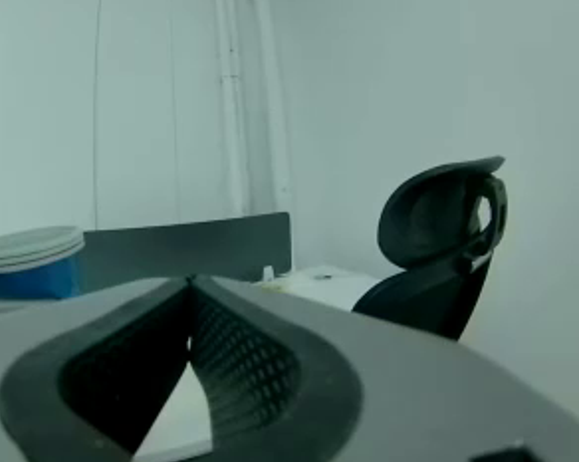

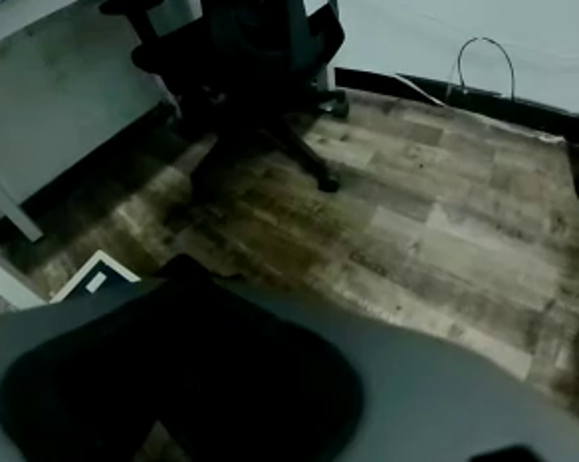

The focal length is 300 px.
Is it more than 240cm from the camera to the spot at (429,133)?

No

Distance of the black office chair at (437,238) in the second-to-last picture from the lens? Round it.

~53cm

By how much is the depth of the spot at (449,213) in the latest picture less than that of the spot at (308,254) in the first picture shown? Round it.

51cm

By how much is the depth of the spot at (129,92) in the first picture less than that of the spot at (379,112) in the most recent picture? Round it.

21cm

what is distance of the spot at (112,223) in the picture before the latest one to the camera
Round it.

~91cm

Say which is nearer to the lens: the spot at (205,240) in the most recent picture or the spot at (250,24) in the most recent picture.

The spot at (250,24) in the most recent picture

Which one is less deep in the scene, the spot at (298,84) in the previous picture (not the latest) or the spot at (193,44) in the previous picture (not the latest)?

The spot at (193,44) in the previous picture (not the latest)

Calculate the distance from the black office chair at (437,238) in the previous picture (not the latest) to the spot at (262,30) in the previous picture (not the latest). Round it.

~112cm

